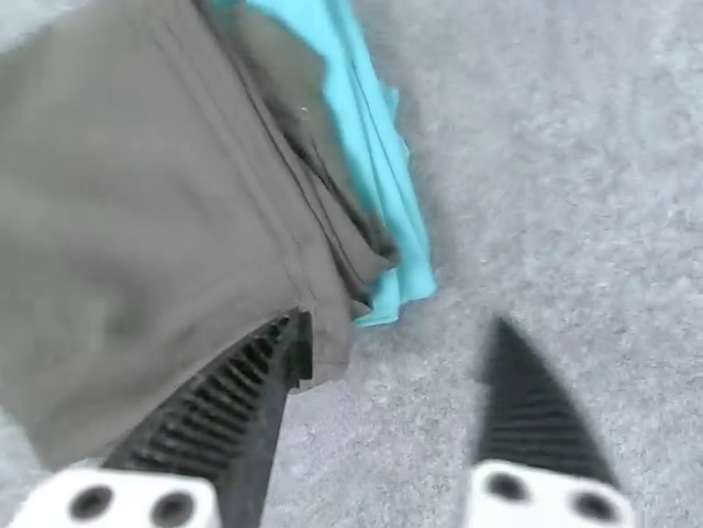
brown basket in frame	No
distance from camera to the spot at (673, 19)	208mm
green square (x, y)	Not in view
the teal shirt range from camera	188mm
